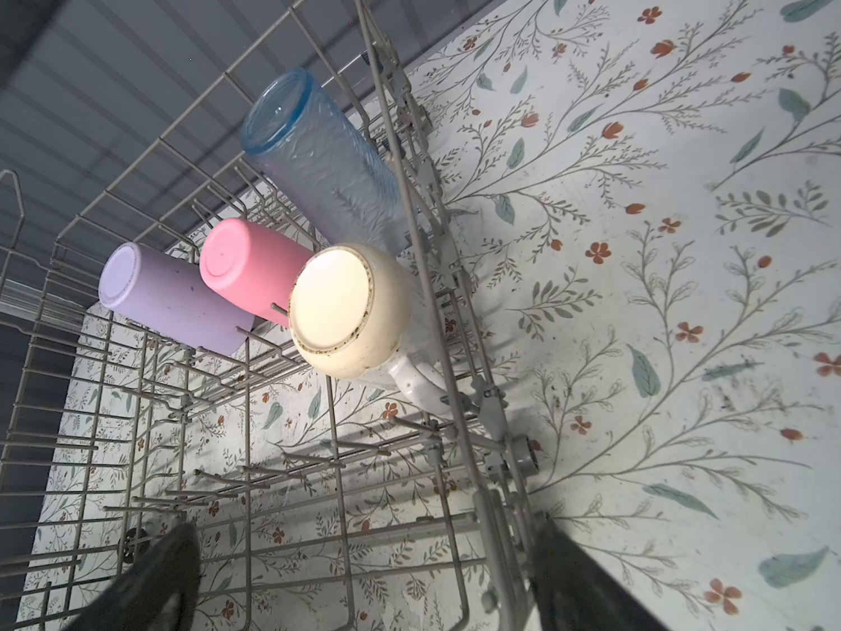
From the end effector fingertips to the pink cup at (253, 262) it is 24.9 centimeters.
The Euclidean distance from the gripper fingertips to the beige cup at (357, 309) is 14.6 centimeters.
